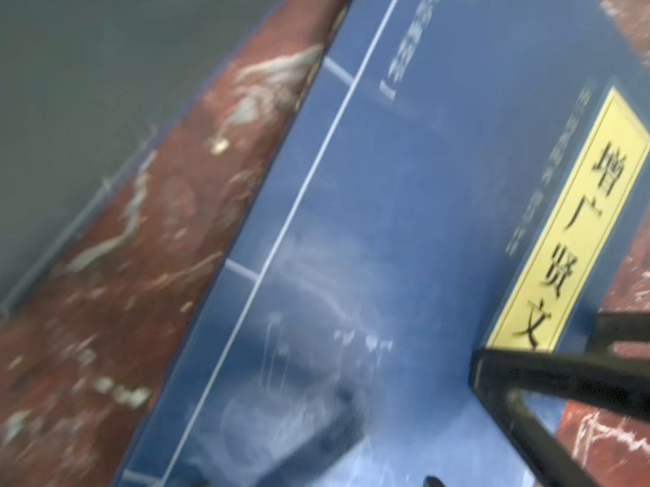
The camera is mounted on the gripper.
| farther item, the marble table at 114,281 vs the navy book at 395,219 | The navy book |
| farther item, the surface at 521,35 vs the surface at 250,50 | The surface at 521,35 |
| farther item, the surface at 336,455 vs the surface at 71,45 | The surface at 336,455 |
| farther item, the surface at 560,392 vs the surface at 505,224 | The surface at 505,224 |
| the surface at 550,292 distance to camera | 5.5 inches |
